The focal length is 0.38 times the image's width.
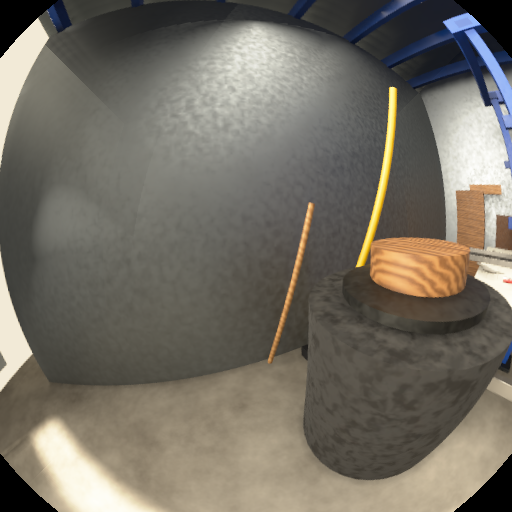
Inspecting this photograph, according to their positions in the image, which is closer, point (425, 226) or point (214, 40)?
point (214, 40)

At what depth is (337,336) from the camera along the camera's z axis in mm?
475

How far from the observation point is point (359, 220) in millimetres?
1672

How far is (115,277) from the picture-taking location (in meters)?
1.059

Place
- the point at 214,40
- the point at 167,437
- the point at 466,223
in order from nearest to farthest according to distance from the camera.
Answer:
the point at 167,437 → the point at 214,40 → the point at 466,223

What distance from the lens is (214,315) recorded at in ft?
4.360

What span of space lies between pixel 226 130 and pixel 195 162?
1.082ft

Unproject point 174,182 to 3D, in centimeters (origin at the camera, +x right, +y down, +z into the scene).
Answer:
(-52.2, -47.1, 111.3)

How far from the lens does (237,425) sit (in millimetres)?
882

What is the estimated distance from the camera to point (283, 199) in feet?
4.524

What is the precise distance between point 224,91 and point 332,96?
1.122m

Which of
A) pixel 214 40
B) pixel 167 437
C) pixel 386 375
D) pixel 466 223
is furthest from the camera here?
pixel 466 223

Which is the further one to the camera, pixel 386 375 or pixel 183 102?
pixel 183 102

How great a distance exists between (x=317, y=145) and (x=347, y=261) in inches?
42.38

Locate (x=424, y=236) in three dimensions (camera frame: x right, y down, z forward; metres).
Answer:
(2.685, -0.311, 2.276)

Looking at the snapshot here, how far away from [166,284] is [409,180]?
10.128 feet

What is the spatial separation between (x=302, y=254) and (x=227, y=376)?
1.124 metres

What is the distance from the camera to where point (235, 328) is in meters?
1.398

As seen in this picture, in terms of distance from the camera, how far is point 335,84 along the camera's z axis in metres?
1.394

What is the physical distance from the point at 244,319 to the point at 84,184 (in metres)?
1.528

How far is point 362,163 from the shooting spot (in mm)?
1610

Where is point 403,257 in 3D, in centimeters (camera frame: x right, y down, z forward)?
(45.8, 0.5, 48.4)
